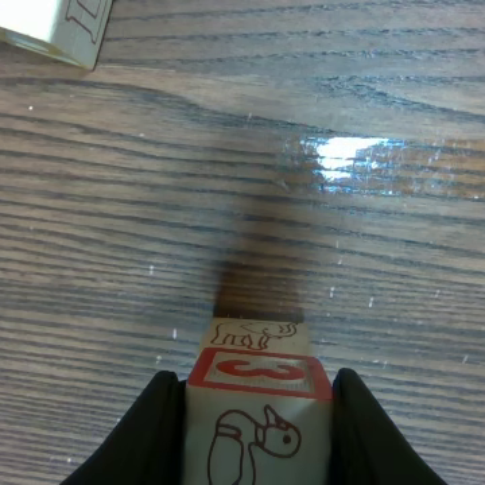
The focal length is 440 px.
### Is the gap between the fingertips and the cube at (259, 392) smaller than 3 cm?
yes

